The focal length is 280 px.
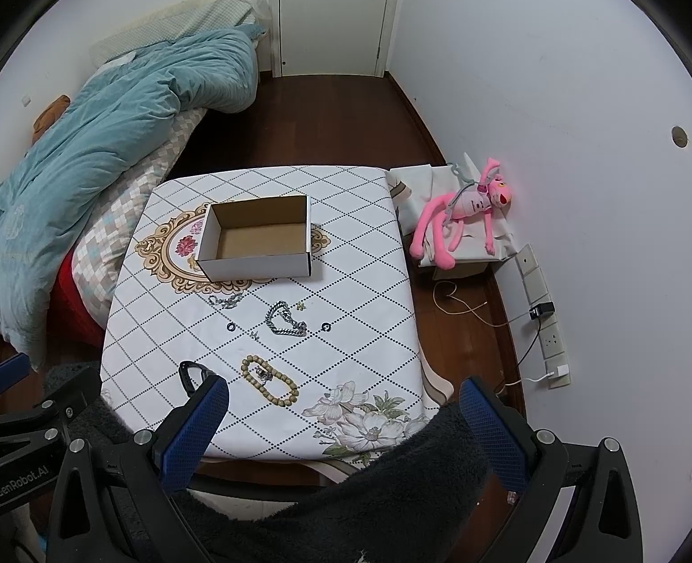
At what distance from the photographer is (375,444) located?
33.9cm

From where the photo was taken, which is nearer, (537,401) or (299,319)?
(299,319)

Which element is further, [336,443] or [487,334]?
[487,334]

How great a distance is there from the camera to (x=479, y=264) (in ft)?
2.893

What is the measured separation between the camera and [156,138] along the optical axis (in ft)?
1.830

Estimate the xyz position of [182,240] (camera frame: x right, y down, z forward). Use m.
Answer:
(-0.325, -0.086, 0.475)

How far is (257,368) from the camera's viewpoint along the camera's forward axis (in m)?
0.380

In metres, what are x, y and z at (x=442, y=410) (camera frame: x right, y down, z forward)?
(0.148, 0.195, 0.371)

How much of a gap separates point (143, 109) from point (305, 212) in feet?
1.909

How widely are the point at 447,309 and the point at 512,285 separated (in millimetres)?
253

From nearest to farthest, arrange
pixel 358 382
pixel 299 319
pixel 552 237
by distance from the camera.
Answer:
1. pixel 358 382
2. pixel 299 319
3. pixel 552 237

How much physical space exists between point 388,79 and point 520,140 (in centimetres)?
179.5

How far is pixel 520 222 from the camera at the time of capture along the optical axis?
74.5cm

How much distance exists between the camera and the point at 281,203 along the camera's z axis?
458mm

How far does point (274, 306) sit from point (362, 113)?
5.259 ft

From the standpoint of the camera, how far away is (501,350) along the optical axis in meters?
0.861

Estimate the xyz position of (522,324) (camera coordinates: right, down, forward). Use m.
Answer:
(0.581, 0.132, 0.761)

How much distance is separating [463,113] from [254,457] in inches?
52.70

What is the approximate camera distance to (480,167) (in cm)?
92.5

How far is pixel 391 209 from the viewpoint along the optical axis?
54.3 cm

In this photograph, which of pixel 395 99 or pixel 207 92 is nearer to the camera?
pixel 207 92

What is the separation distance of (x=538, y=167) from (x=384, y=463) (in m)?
0.835

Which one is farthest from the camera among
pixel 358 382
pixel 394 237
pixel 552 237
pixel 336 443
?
pixel 552 237
